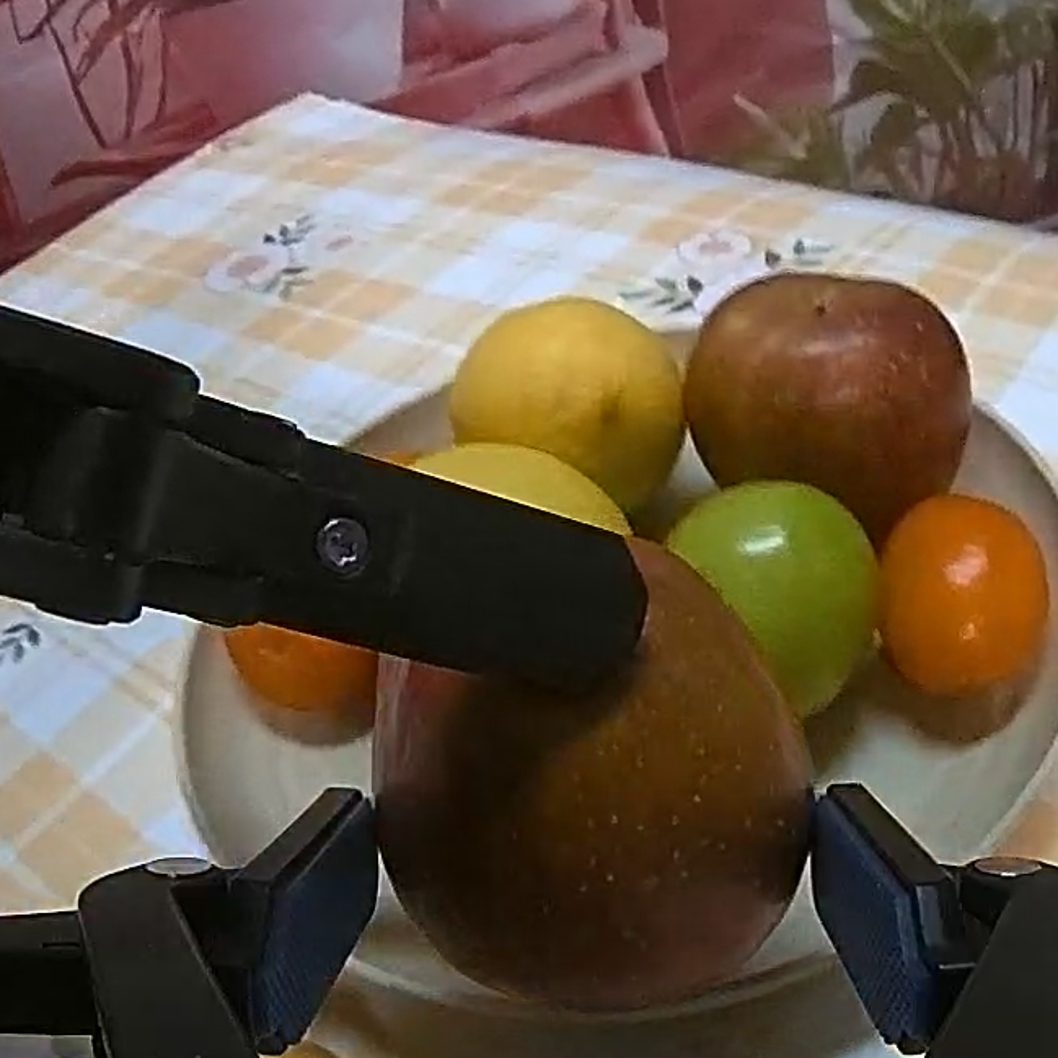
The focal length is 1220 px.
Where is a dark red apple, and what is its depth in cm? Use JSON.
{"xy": [827, 380], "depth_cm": 24.8}
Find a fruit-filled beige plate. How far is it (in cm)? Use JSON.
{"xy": [954, 770], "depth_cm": 23.0}
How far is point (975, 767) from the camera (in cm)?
22.7
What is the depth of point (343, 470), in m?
0.11
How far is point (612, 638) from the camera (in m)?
0.13
